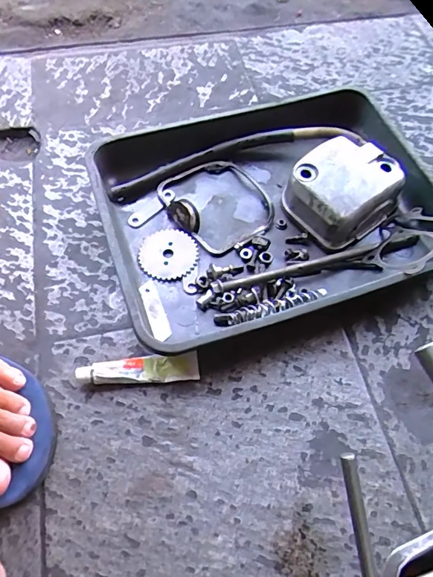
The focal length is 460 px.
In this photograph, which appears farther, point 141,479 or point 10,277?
point 10,277

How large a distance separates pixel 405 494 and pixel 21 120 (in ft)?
2.02

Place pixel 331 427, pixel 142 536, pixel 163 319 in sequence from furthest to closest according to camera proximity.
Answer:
pixel 163 319 > pixel 331 427 > pixel 142 536

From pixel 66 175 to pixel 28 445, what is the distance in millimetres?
322

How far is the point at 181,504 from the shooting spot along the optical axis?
380mm

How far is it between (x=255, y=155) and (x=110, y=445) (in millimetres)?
377

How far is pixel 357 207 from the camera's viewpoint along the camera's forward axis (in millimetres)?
478

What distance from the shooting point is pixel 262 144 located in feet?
1.88

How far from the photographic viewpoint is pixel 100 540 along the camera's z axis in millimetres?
366

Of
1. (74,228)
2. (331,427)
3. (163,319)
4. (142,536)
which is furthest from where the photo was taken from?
(74,228)

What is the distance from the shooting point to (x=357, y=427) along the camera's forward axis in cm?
41.6

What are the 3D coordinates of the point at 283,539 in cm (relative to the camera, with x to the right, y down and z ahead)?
(5.4, 20.1, 36.9)

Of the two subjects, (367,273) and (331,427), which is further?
(367,273)

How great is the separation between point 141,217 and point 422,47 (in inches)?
20.93

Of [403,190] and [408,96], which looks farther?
[408,96]

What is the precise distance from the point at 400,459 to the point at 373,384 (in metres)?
0.07

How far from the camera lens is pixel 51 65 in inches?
26.24

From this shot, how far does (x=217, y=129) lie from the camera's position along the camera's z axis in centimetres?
55.7

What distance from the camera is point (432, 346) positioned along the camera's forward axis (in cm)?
35.6

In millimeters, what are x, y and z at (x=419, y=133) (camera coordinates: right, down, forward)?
(269, -205, 610)

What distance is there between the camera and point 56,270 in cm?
49.0

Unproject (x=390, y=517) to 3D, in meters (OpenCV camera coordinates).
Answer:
(0.143, 0.189, 0.379)

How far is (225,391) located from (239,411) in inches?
0.89
